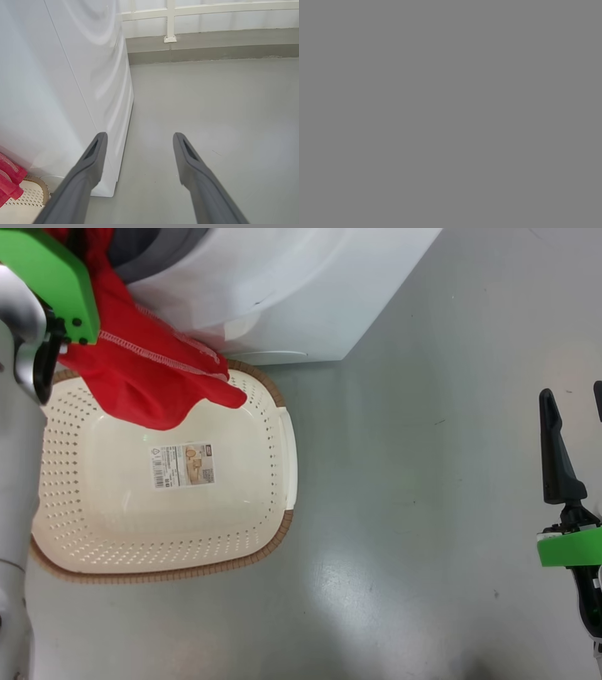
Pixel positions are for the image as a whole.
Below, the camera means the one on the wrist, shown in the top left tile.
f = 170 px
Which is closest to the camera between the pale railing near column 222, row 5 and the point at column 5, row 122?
The point at column 5, row 122 sits closer.

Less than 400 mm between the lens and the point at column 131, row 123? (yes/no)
No

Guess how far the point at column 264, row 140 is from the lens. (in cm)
The point at column 264, row 140 sits about 56.1 cm away.

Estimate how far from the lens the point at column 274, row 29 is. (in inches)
Maybe 45.0 in.

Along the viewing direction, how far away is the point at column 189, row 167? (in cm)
8.2 cm, roughly.

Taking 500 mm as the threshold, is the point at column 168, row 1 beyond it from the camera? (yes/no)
Yes

